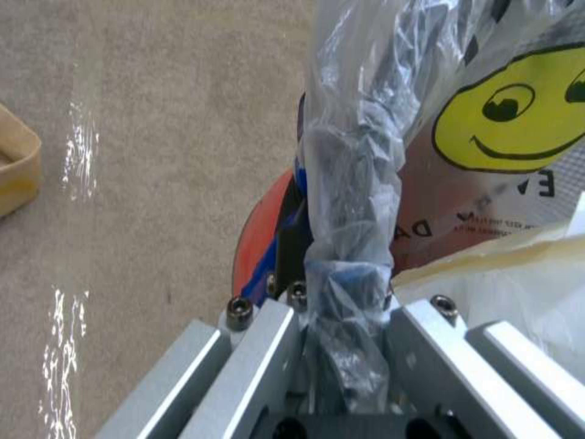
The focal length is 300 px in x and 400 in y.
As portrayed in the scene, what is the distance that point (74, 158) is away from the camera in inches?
17.35

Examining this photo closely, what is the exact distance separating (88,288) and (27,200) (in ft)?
0.39

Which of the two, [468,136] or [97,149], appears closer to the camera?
[468,136]

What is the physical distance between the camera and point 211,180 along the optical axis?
509 millimetres

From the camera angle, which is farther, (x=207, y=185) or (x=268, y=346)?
(x=207, y=185)

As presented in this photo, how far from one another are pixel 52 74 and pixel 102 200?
18.6cm

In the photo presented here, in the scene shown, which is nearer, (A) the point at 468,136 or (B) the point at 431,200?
(A) the point at 468,136

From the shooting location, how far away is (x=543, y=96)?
0.13m

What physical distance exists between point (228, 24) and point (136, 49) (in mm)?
196

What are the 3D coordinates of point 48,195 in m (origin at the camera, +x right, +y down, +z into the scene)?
(-0.343, -0.025, 0.413)

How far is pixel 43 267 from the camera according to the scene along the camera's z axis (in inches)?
15.14

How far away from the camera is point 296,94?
64.5 cm

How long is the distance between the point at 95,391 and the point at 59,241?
0.16 meters

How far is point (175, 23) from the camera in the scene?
1.931ft

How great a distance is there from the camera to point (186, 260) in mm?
452

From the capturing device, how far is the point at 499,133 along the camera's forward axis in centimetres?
14.7

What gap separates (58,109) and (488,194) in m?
0.56

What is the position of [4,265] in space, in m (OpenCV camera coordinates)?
(-0.363, 0.044, 0.371)

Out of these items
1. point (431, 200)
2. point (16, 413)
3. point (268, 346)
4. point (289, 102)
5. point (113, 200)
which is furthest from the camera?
point (289, 102)

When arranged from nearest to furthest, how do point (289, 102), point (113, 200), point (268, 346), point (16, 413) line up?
point (268, 346), point (16, 413), point (113, 200), point (289, 102)

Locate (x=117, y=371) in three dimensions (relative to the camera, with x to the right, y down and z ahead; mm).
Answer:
(-225, 145, 378)

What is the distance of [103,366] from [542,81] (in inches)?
18.27

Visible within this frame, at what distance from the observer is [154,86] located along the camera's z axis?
20.74 inches
